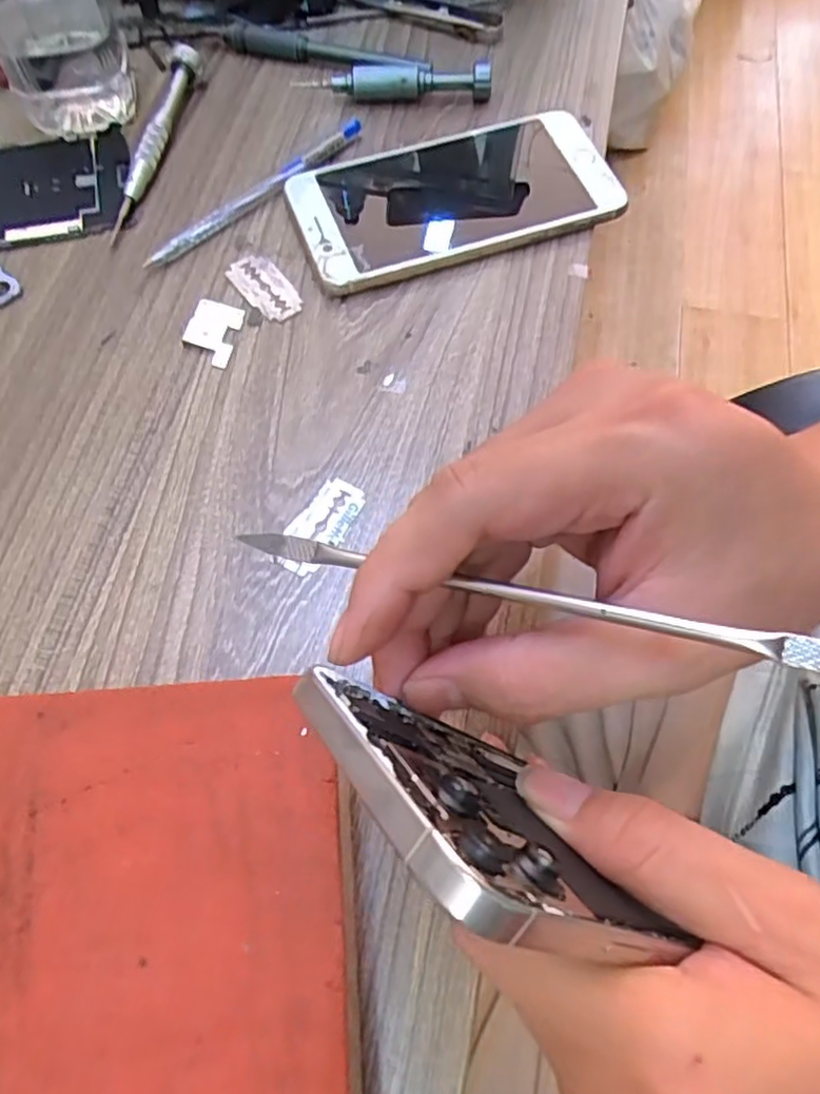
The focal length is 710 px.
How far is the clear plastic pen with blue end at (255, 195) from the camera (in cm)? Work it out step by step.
Edges: (147, 268), (361, 126)
Actual size: about 12.7 cm
Size in pixels = sqrt((361 - 147)^2 + (268 - 126)^2) = 257 px
Distance from the camera = focal length * actual size / size in pixels = 710 * 12.7 / 257 = 35.1 cm
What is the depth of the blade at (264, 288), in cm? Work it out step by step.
Edges: (240, 259), (291, 318)
Actual size: about 3.6 cm
Size in pixels = sqrt((291 - 240)^2 + (318 - 259)^2) = 78 px
Distance from the camera = focal length * actual size / size in pixels = 710 * 3.6 / 78 = 32.8 cm
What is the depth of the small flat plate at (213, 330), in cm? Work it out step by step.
Edges: (236, 307), (213, 366)
Actual size: about 2.8 cm
Size in pixels = sqrt((236 - 213)^2 + (366 - 307)^2) = 63 px
Distance from the camera = focal length * actual size / size in pixels = 710 * 2.8 / 63 = 31.6 cm
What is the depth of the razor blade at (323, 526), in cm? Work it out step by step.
Edges: (356, 487), (285, 568)
Actual size: about 4.2 cm
Size in pixels = sqrt((356 - 285)^2 + (568 - 487)^2) = 108 px
Distance from the camera = focal length * actual size / size in pixels = 710 * 4.2 / 108 = 27.6 cm
